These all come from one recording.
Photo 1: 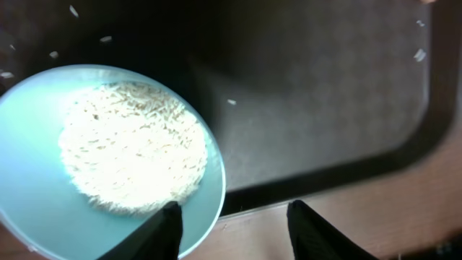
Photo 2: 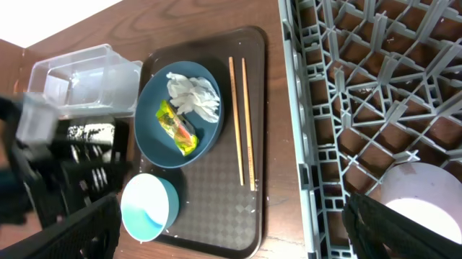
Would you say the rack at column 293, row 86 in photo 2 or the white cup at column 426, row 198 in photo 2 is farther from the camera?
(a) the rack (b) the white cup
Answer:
(a)
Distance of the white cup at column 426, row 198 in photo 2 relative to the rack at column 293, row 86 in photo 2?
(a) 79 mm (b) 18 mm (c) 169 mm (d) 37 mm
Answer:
(c)
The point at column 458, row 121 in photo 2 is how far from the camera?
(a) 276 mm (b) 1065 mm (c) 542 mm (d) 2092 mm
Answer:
(a)
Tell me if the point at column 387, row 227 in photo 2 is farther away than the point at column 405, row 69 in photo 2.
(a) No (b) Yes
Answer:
(a)
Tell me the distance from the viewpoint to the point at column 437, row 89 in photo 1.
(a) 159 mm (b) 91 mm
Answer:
(a)
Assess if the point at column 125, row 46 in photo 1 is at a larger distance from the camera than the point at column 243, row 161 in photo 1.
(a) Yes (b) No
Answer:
(b)
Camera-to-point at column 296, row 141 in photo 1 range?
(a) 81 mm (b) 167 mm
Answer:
(b)
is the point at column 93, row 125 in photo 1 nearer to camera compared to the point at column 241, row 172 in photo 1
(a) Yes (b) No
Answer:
(a)
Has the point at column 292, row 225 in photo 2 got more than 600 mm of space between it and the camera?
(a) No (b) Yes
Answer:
(a)
